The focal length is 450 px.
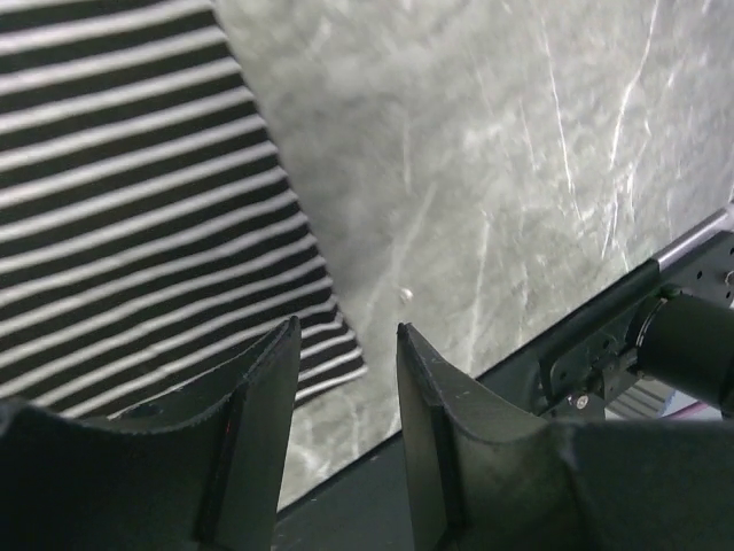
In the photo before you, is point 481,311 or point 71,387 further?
point 481,311

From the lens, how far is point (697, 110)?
0.925ft

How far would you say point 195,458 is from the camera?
0.061 metres

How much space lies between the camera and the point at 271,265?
0.182 metres

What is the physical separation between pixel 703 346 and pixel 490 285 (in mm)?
142

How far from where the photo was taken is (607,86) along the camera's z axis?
0.239m

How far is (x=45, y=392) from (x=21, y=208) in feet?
0.213

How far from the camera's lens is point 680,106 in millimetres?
273

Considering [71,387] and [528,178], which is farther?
[528,178]

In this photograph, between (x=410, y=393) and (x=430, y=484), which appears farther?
(x=410, y=393)

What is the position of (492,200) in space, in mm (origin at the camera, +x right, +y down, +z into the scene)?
(64, -39, 225)

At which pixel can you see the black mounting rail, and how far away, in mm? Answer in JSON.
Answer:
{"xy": [596, 333], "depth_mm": 284}

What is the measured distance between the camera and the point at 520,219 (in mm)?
238

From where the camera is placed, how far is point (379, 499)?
0.249 m

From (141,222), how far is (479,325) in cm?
17.4

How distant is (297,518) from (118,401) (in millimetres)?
111

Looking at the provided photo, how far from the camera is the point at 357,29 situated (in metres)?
0.170

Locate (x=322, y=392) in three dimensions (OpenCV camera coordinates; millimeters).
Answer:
(-20, 54, 212)
